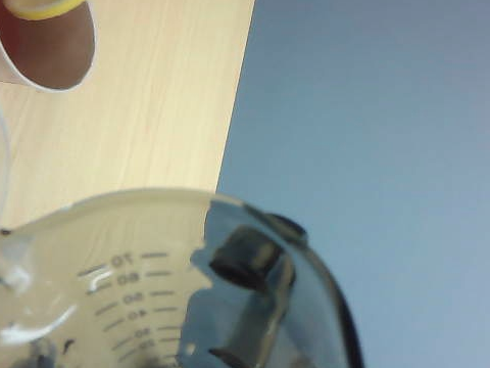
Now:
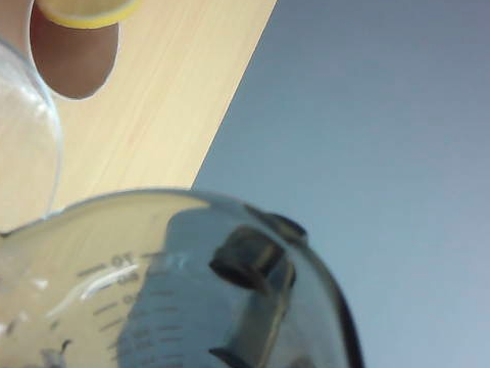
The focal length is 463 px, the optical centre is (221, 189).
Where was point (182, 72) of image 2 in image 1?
[181, 44]
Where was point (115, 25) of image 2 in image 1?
[84, 5]
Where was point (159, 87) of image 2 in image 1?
[162, 65]
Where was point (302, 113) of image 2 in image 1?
[316, 56]
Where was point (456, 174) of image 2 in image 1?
out of view
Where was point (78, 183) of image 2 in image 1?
[105, 177]
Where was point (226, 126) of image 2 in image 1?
[242, 89]
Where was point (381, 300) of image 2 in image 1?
[438, 224]
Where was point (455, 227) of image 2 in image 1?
out of view
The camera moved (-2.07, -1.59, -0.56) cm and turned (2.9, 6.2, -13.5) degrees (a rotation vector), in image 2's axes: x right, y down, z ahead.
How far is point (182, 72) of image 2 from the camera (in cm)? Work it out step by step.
In image 1: (181, 44)
Lens distortion: small
Corrected for the turn = (181, 44) rotated by (-2.9, -6.2, 13.5) degrees = (164, 57)
Disparity in x = 164 - 182 = -18 px
Pixels from centre = 164 - 221 = -57 px
Depth = (focal length · move right - pixels from centre · move ahead) / disparity = (463 · (-2.07) - (-57) · (-0.56)) / (-18) = (-958.41 - 31.92) / (-18) = -990.33 / (-18) = 55.0 cm
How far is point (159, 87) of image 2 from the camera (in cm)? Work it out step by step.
In image 1: (162, 65)
Lens distortion: small
Corrected for the turn = (162, 65) rotated by (-2.9, -6.2, 13.5) degrees = (140, 72)
Disparity in x = 140 - 159 = -19 px
Pixels from centre = 140 - 221 = -81 px
Depth = (focal length · move right - pixels from centre · move ahead) / disparity = (463 · (-2.07) - (-81) · (-0.56)) / (-19) = (-958.41 - 45.36) / (-19) = -1003.77 / (-19) = 52.8 cm
